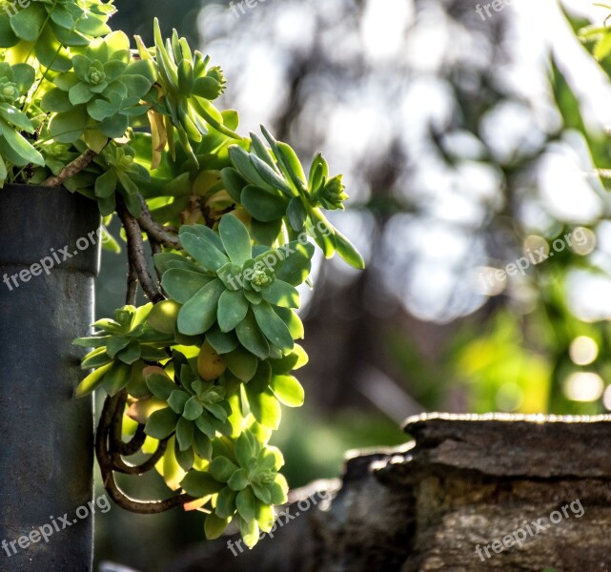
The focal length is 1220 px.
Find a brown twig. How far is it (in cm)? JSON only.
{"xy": [111, 476], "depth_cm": 80.5}
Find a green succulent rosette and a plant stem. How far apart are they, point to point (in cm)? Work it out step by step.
Green succulent rosette: pixel (237, 287), depth ≈ 71.8 cm
Plant stem: pixel (138, 254), depth ≈ 78.8 cm
Offset in the image plane ≈ 7.1 cm
Depth offset = 78.8 - 71.8 = 7.0 cm
Straight-line distance = √(offset in the image plane² + depth offset²) = √(7.1² + 7.0²) = 10.0 cm
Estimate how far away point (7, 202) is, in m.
0.764
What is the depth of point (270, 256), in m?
0.731
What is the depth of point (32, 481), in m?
0.750
